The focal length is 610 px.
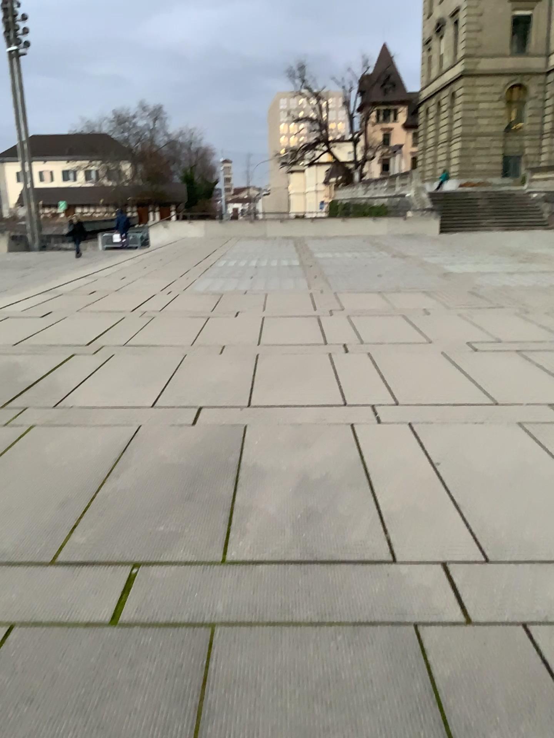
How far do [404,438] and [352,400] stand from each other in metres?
0.80

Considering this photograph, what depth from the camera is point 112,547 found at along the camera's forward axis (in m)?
2.76

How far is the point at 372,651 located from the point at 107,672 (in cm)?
90

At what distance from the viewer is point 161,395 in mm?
4871

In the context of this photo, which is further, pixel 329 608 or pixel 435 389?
pixel 435 389

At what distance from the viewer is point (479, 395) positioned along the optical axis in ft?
15.8

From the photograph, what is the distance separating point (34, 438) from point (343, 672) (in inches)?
109

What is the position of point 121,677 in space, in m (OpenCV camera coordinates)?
(-0.51, 1.04, 2.00)

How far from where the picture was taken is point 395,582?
250 centimetres

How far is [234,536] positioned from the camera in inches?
113

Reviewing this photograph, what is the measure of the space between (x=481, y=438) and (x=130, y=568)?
2.45m

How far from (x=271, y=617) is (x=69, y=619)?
0.75 meters

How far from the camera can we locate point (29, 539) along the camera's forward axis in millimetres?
2836

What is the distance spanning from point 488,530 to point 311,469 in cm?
105

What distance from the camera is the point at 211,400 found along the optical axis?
4.75 meters

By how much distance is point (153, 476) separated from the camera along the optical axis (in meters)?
3.49

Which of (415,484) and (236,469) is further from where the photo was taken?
(236,469)

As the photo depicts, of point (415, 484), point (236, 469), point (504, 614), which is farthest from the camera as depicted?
point (236, 469)

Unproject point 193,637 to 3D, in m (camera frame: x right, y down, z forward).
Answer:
(-0.29, 0.99, 2.19)

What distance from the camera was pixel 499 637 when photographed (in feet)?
7.15

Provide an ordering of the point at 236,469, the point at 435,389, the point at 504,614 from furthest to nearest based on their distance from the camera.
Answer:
1. the point at 435,389
2. the point at 236,469
3. the point at 504,614

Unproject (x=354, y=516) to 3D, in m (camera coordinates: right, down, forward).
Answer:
(0.39, 0.77, 3.03)

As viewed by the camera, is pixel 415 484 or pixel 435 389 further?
pixel 435 389
